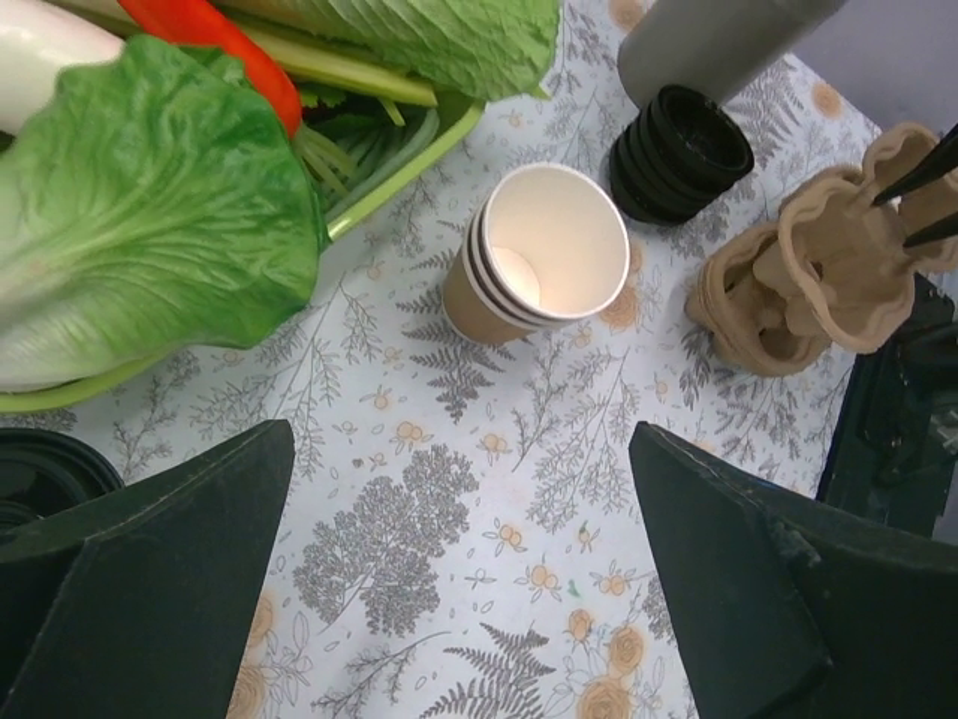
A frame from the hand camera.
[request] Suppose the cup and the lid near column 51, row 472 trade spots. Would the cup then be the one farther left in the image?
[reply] yes
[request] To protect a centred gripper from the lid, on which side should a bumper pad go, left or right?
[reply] left
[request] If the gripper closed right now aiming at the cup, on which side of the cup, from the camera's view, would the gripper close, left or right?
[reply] left
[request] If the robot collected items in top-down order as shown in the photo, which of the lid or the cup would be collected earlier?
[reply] the cup
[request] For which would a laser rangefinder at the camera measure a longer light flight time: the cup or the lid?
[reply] the cup
